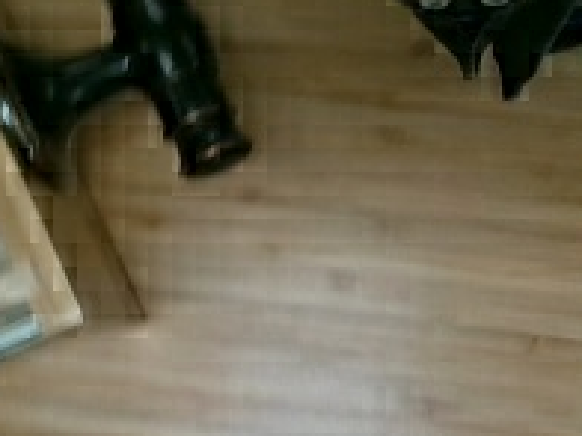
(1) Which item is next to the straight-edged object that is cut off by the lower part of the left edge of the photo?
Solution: A shiny black object in the upper left is next to it.
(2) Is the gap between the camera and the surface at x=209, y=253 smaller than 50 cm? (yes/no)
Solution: yes
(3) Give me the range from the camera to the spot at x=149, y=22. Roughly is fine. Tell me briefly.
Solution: 28 cm.
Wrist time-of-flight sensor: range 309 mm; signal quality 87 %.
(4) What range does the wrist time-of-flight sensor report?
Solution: 309 mm
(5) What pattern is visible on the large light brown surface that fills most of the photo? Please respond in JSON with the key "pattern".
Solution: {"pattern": "wood grain"}
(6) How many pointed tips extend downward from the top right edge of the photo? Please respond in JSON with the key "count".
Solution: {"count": 2}
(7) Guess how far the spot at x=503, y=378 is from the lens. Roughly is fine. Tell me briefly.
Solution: It's 34 cm away.
